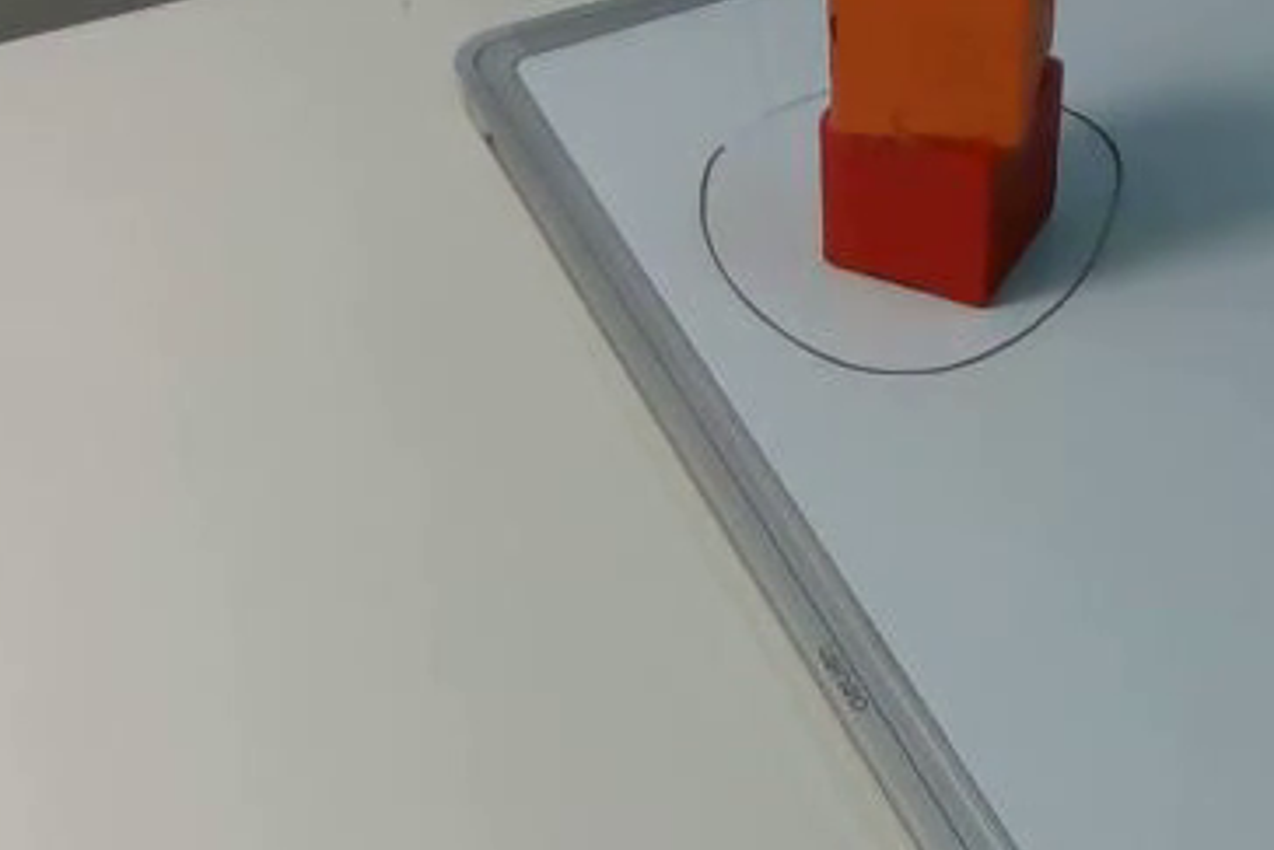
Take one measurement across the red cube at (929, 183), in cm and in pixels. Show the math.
True size ≈ 6.6 cm
Endpoints: (824, 183), (1055, 183)
Size in the image = 1055 - 824 = 231 px
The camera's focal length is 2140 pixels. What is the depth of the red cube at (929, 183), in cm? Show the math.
Depth = focal length × true size / size in the image = 2140 × 6.6 / 231 = 61.1 cm
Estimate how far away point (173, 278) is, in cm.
63.2
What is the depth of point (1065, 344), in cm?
58.2
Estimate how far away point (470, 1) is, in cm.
72.2
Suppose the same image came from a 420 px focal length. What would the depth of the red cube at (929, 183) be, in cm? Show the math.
Depth = focal length × true size / size in the image = 420 × 6.6 / 231 = 12.0 cm
